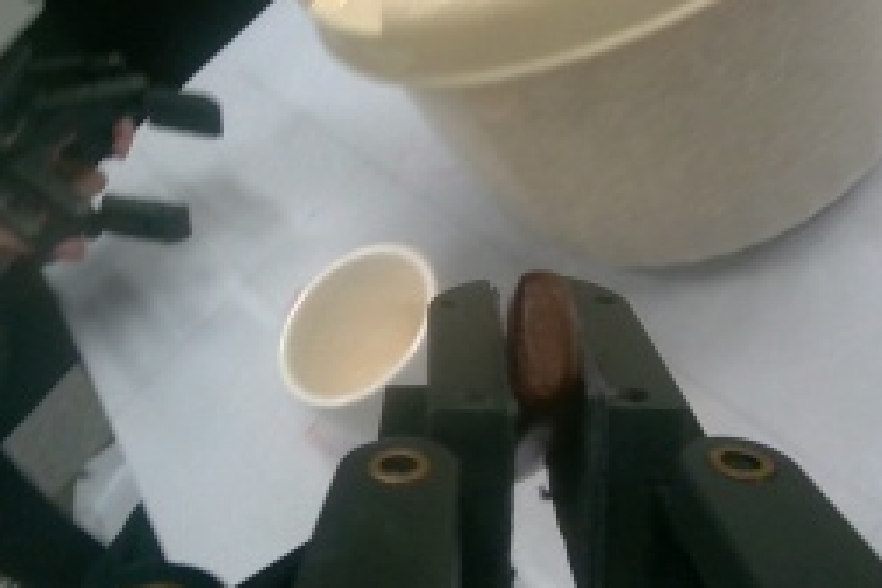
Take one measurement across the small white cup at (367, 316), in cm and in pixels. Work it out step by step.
Physical span ≈ 6.2 cm
Edges: (293, 391), (424, 259)
Span in the image = √((424 - 293)² + (391 - 259)²) = 186 px
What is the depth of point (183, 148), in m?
0.54
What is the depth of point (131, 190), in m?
0.54
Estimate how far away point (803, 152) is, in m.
0.22
